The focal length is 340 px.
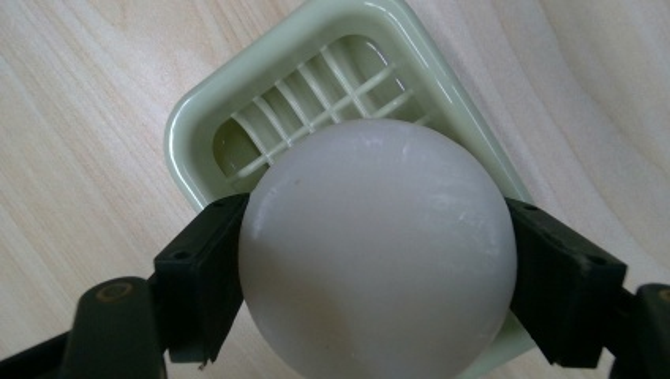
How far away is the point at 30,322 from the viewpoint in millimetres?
151

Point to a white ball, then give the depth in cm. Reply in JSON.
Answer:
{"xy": [378, 250], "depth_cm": 7.4}

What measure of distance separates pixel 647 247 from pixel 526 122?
66mm

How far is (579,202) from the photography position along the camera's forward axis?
12.7 centimetres

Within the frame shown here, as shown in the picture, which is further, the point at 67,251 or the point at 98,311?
the point at 67,251

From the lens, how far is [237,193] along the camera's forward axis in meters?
0.12

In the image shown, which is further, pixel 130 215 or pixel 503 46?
pixel 130 215

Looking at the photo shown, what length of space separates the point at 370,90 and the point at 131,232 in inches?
4.41

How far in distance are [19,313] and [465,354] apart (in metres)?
0.18

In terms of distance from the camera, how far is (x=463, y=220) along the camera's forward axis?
0.241ft

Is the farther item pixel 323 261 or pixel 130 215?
pixel 130 215

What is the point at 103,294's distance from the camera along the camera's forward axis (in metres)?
0.06

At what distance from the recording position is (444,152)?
75 millimetres

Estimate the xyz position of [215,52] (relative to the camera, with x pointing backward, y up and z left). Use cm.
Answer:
(-12.8, 5.1, 4.4)

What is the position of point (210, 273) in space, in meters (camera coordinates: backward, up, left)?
(-0.072, -0.018, 0.026)

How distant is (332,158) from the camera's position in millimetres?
75

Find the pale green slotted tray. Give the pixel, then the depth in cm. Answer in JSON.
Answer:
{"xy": [237, 101], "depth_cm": 10.5}

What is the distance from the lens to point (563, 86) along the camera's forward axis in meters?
0.12

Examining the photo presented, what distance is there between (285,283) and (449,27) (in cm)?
10.4
